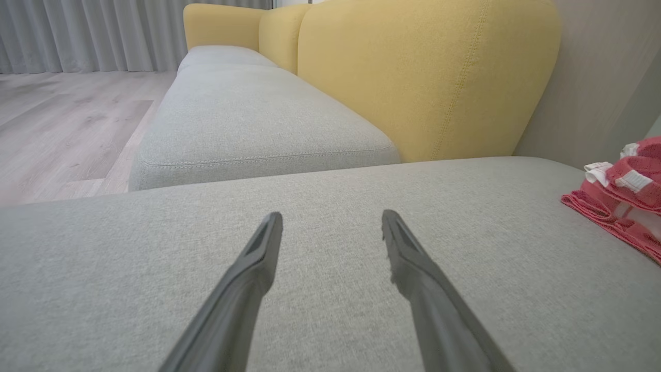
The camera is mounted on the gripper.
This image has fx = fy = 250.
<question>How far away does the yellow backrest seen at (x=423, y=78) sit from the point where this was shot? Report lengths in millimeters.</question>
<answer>561 mm</answer>
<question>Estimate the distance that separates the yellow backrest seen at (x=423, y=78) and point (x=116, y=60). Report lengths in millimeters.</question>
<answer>3577 mm</answer>
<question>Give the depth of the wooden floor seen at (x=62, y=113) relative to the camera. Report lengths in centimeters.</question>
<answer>150 cm</answer>
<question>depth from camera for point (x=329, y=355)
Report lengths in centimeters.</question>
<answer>14 cm</answer>
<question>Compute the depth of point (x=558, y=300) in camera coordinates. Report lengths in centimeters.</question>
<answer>19 cm</answer>
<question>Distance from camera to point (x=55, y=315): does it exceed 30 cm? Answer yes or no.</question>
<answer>No</answer>
